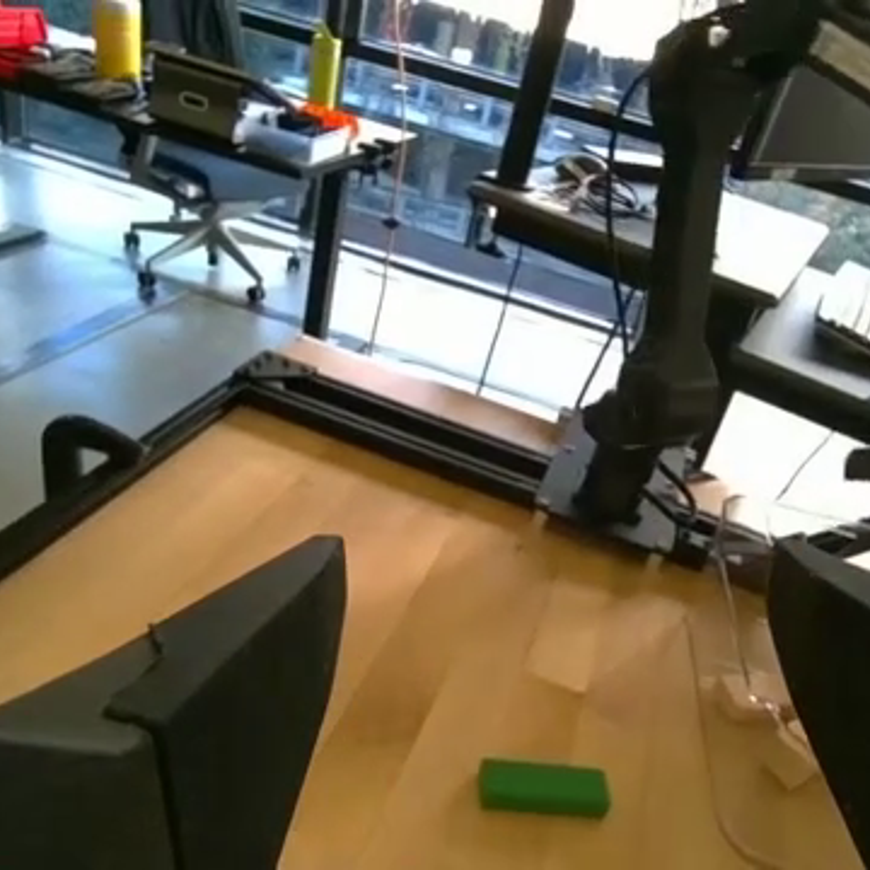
does the green block fall within 0.3 m of gripper tips
a) Yes
b) No
b)
